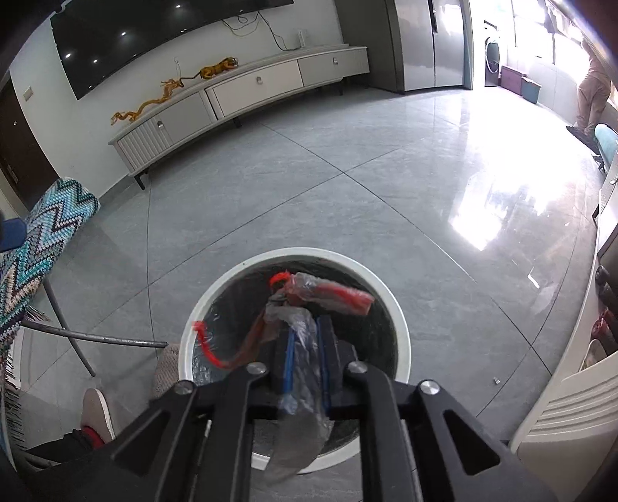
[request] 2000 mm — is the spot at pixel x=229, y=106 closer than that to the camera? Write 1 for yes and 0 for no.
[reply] 1
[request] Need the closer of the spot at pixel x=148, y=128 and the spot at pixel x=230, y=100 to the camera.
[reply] the spot at pixel x=148, y=128
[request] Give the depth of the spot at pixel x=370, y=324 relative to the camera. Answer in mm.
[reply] approx. 253 mm
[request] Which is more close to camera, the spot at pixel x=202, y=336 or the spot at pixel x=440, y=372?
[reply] the spot at pixel x=202, y=336
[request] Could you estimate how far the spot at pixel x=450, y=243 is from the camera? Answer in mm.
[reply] approx. 545 mm
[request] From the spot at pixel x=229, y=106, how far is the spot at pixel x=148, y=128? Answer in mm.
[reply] approx. 500 mm
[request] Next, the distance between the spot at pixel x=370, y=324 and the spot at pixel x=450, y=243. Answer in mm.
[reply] approx. 442 mm
